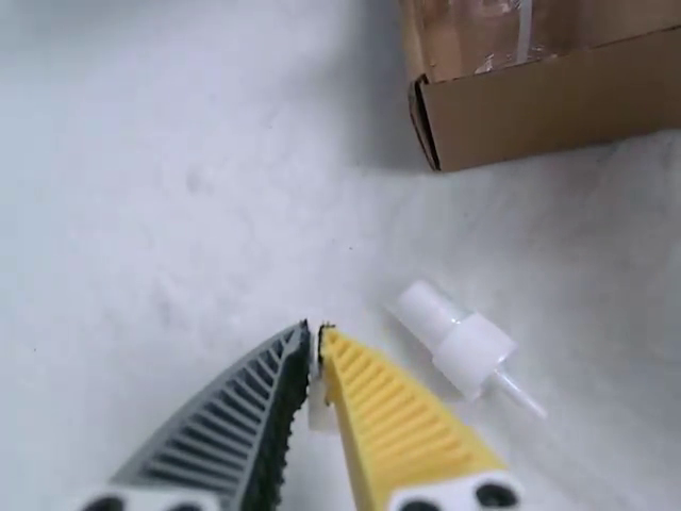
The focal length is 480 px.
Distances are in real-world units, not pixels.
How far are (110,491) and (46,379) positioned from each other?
173 mm

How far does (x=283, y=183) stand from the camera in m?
0.217

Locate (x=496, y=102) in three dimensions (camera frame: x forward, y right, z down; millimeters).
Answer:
(148, 48, -48)

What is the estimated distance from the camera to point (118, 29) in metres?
0.315

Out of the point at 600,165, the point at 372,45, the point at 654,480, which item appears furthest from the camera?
the point at 372,45

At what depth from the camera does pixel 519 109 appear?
152mm

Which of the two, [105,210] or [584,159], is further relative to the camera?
[105,210]

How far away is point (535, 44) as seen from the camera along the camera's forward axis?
19.7 cm

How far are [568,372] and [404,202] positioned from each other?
0.085m

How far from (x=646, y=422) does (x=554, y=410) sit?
0.024 m

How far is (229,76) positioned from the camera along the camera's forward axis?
0.260 meters

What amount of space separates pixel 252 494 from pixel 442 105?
0.119 metres

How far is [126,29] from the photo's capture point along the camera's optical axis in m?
0.312

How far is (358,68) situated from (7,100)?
9.96 inches

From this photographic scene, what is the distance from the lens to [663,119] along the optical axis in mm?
161

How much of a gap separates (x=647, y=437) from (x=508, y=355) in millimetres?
44

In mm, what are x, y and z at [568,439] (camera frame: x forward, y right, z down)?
(142, 67, 53)

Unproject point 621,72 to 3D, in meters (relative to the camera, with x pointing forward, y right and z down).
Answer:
(0.139, 0.081, -0.053)

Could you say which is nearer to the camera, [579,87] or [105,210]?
[579,87]

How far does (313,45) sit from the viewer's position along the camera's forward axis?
249 mm

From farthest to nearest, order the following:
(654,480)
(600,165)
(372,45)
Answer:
(372,45) > (600,165) > (654,480)

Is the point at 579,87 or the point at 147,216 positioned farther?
the point at 147,216

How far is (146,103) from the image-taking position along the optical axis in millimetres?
274
